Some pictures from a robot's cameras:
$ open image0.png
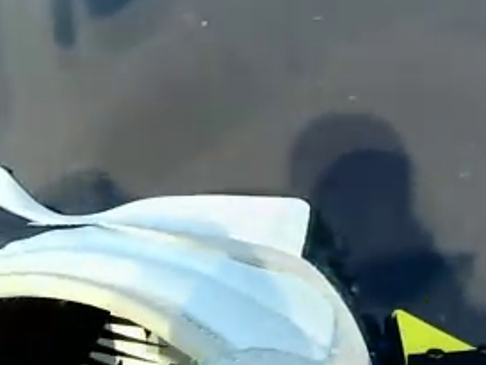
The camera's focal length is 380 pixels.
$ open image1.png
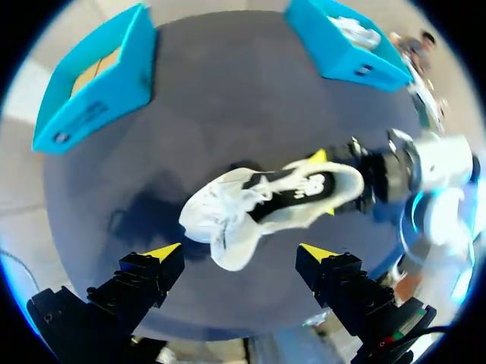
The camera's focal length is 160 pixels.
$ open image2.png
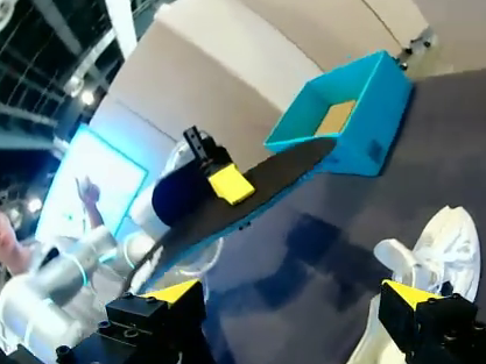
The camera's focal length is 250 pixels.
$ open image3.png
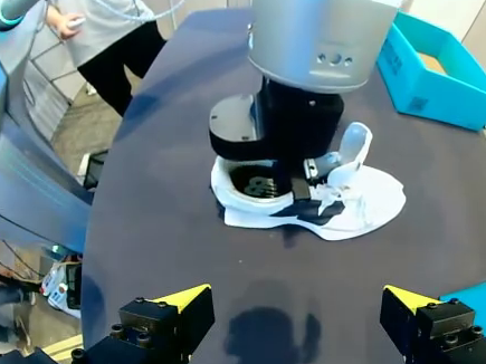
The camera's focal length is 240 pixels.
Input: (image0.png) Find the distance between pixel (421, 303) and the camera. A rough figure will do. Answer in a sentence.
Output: Pixel (421, 303) lies at roughly 7 inches from the camera.
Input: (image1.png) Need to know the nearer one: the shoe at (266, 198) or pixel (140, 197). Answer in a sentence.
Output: Looking at the shoe at (266, 198) and pixel (140, 197), the camera sits closer to the shoe at (266, 198).
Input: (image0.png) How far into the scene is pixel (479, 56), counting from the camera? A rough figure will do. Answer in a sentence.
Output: Judging by eye, pixel (479, 56) is 7 inches from the camera.
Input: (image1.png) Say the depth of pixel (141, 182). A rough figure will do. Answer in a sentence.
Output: Measured from the camera, pixel (141, 182) is 11 inches away.
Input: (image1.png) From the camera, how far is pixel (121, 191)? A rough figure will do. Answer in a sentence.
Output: Pixel (121, 191) is at a depth of 11 inches.
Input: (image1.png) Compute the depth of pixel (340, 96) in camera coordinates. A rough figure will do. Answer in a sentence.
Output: The camera sees pixel (340, 96) at a depth of 12 inches.
